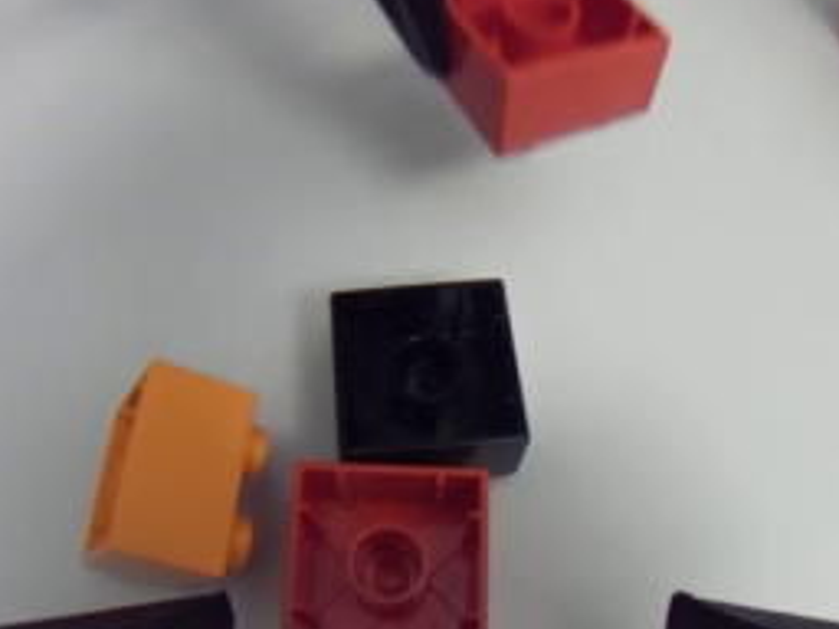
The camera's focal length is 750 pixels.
(1) Which way across the photo must the orange brick at (178,466) be dragged so that it reaches the loose red brick at (391,561)? Answer right or left.
Solution: Right.
(2) Is the black brick at (427,378) thinner than 60 millimetres across? Return a boolean.
Solution: True
(3) Horizontal direction for moving the black brick at (427,378) to the orange brick at (178,466)? (left/right)
Solution: Left.
(4) The loose red brick at (391,561) remains still. In the picture, must the black brick at (427,378) travel down or up to get to it?
Solution: Down.
(5) Using the orange brick at (178,466) as the origin, is the loose red brick at (391,561) up or down along the image's vertical axis?
Solution: Down.
